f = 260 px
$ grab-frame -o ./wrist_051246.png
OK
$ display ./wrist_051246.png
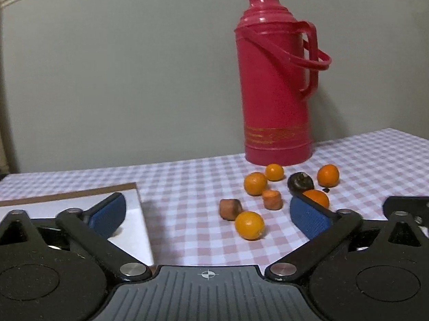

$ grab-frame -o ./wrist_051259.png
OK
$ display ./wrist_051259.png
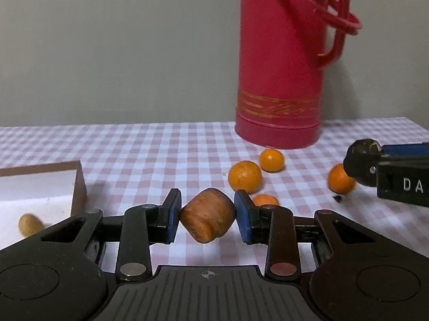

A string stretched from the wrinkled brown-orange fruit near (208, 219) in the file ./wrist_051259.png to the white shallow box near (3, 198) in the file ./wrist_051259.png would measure 273 mm.
